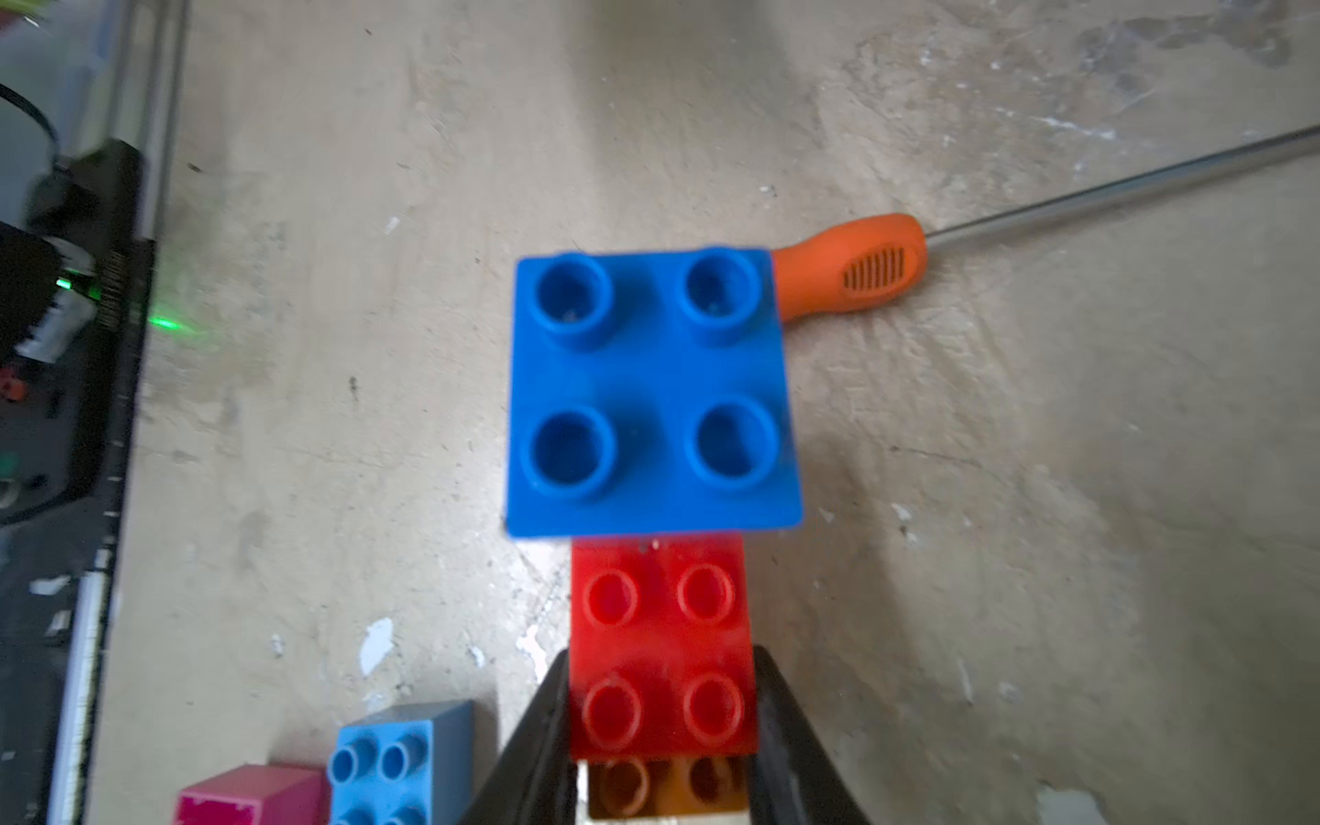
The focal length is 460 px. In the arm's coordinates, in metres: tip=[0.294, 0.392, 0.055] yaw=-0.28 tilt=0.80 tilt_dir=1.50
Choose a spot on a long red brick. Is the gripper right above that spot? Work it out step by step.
Long red brick: at (661, 643)
Spot straight below the gripper: (660, 674)
Offset right in the image ≈ 0.005 m
Offset up in the image ≈ 0.009 m
Image right, in the arm's axes = (cos(yaw), sin(yaw)) = (cos(-0.28), sin(-0.28)) = (0.961, -0.276)
Image up, in the arm's axes = (-sin(yaw), cos(yaw)) = (0.276, 0.961)
Move = offset right * image right + offset up * image up = 0.005 * (0.961, -0.276) + 0.009 * (0.276, 0.961) = (0.007, 0.007) m
Target = tip + move = (0.294, 0.392) + (0.007, 0.007) = (0.301, 0.399) m
Distance to move = sqrt(0.007^2 + 0.007^2) = 0.010 m
Lined up (within 0.02 m)? 0.010 < 0.02, so yes
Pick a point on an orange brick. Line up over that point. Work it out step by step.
Orange brick: at (665, 788)
Spot straight below the gripper: (660, 674)
Offset right in the image ≈ 0.005 m
Offset up in the image ≈ -0.013 m
Image right, in the arm's axes = (cos(yaw), sin(yaw)) = (cos(-0.28), sin(-0.28)) = (0.961, -0.276)
Image up, in the arm's axes = (-sin(yaw), cos(yaw)) = (0.276, 0.961)
Move = offset right * image right + offset up * image up = 0.005 * (0.961, -0.276) + (-0.013) * (0.276, 0.961) = (0.001, -0.014) m
Target = tip + move = (0.294, 0.392) + (0.001, -0.014) = (0.295, 0.378) m
Distance to move = sqrt(0.001^2 + (-0.014)^2) = 0.014 m
Lined up to begin with (within 0.02 m)? 0.014 < 0.02, so yes
